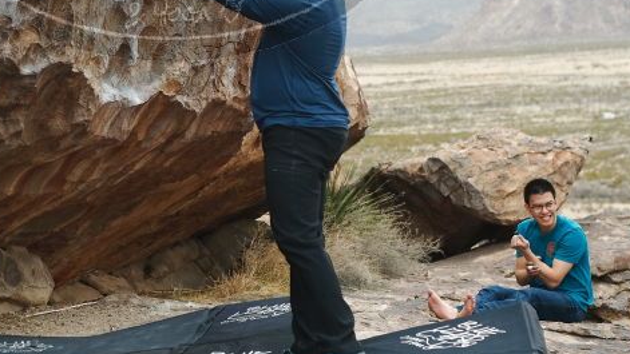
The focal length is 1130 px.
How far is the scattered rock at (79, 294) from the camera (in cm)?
836.7
